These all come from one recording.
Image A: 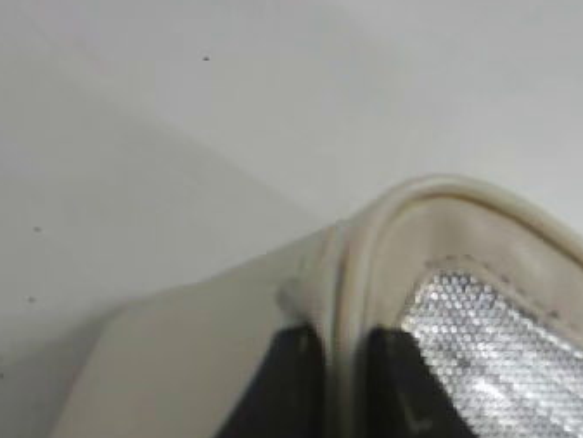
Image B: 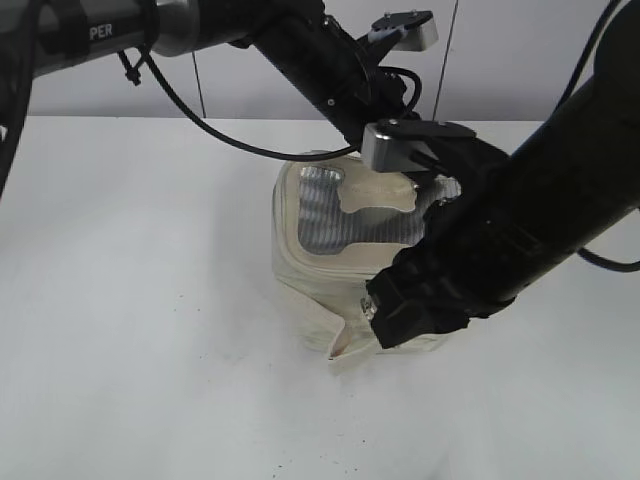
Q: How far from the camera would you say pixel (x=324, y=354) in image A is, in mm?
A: 112 mm
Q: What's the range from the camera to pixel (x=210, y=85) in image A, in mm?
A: 263 mm
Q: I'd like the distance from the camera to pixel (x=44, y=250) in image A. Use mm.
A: 237 mm
